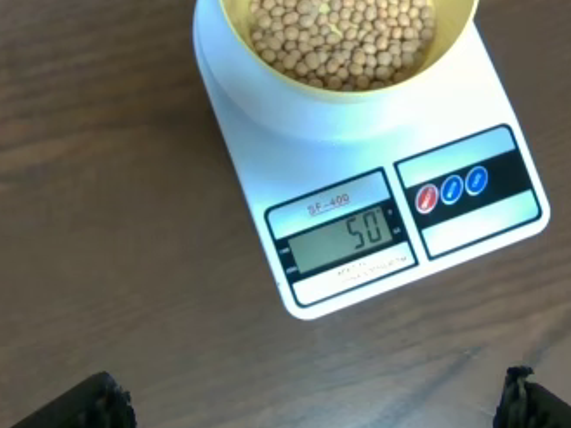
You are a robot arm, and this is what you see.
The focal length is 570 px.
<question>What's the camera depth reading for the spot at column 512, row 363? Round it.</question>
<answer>30 cm</answer>
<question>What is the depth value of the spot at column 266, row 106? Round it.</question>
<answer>28 cm</answer>
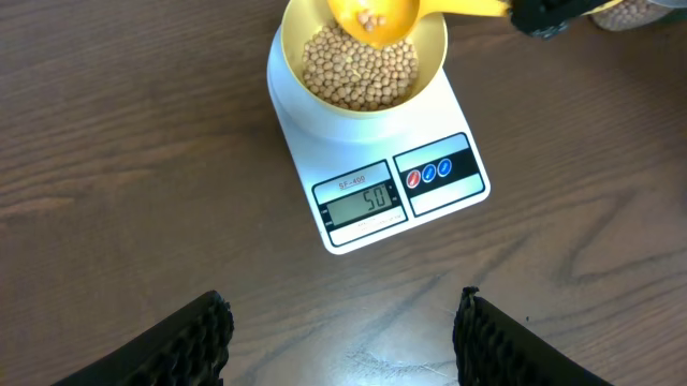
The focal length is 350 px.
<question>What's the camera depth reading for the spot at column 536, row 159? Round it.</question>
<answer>32 cm</answer>
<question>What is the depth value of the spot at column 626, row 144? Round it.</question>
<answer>32 cm</answer>
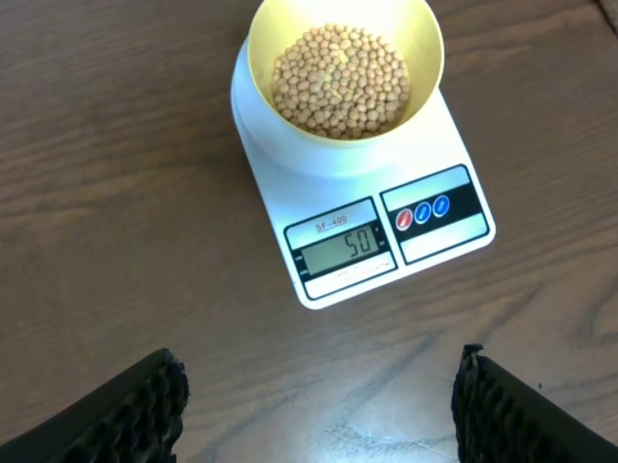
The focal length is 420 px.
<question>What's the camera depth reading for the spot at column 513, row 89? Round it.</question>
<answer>33 cm</answer>
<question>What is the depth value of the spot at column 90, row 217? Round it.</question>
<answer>32 cm</answer>
